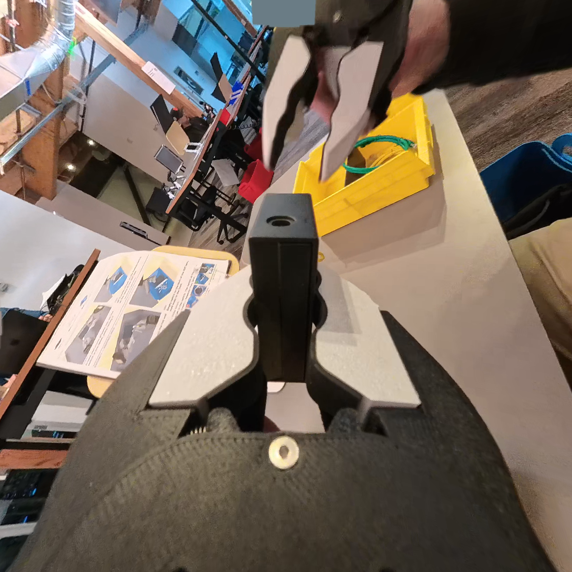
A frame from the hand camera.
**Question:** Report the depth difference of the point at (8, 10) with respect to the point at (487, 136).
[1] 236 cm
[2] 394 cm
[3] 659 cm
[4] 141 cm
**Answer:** 4

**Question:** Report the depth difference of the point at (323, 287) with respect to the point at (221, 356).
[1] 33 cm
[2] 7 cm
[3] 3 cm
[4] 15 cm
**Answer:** 3

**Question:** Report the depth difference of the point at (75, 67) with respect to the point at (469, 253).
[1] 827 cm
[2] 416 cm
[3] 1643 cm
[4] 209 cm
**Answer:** 2

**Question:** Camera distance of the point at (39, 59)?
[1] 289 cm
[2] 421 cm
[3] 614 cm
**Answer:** 1

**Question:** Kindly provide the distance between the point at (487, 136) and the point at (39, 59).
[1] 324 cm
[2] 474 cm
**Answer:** 2

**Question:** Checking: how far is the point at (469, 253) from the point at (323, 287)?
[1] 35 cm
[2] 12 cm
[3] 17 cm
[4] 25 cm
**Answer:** 1

